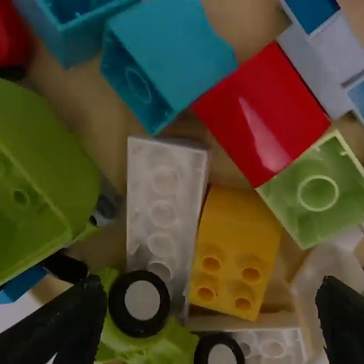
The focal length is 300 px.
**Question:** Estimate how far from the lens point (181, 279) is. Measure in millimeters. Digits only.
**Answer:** 137

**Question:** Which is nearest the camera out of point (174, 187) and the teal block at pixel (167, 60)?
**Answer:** teal block at pixel (167, 60)

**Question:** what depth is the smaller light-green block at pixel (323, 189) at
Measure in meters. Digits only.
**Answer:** 0.096

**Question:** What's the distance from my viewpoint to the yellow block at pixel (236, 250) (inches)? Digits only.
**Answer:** 4.6

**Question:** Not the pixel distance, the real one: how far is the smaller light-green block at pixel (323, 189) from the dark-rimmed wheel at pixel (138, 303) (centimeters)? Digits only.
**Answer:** 9.0

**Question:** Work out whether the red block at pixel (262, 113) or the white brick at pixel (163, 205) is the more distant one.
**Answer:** white brick

